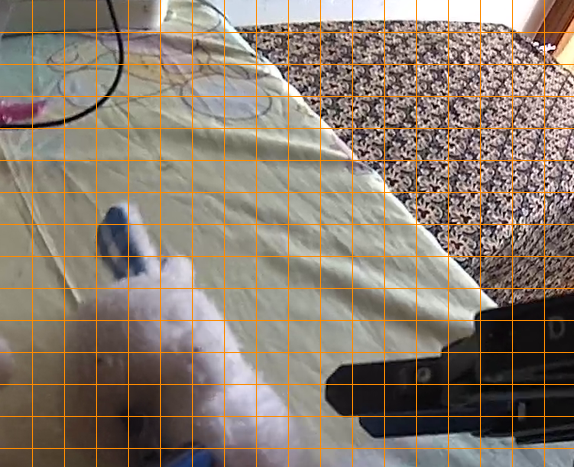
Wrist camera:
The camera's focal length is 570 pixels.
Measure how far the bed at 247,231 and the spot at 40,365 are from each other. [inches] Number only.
5.4
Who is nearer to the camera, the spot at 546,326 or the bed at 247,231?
spot at 546,326
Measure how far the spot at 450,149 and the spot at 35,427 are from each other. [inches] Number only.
22.8
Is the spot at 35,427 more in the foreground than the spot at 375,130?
Yep.
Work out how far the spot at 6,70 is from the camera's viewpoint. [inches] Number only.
15.3
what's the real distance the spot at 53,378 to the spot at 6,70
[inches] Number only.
10.6
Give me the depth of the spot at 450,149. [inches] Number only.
26.5
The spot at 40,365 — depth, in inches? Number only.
9.5
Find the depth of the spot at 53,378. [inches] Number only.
9.3
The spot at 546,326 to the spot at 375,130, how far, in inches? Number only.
21.7
